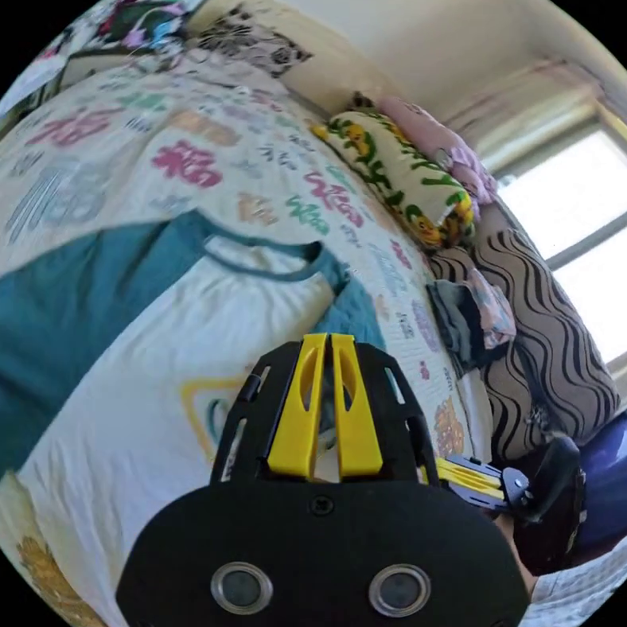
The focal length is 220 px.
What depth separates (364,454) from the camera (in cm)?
6.0

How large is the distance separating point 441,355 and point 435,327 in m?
0.114

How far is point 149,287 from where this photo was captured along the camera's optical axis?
0.671 ft

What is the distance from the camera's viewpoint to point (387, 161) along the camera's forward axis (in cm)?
94.9

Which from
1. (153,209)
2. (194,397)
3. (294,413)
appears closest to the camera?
(294,413)

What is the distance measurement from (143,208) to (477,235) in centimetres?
148.1

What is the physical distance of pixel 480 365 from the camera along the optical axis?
702 millimetres

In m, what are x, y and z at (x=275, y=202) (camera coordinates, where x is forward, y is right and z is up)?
(0.417, -0.077, 0.221)

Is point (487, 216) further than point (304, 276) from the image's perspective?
Yes

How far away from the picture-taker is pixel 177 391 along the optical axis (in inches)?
7.09

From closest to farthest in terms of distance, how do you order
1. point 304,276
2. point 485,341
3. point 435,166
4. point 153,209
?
1. point 153,209
2. point 304,276
3. point 485,341
4. point 435,166

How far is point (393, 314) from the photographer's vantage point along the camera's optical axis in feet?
1.662

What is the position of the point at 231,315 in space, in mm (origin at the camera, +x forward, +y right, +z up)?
(254, -97, -2)

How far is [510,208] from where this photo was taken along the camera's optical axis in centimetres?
119.0

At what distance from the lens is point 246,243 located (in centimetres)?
32.1

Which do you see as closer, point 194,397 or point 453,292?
point 194,397

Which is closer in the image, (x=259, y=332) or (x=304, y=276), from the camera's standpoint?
(x=259, y=332)

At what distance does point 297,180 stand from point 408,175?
2.259ft

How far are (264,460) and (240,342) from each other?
7.73 inches

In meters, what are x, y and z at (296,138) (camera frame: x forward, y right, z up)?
(0.732, -0.079, 0.689)

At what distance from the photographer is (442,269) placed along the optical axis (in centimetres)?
102.1

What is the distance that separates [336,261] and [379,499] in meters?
0.387

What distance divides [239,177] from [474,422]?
95.8 cm
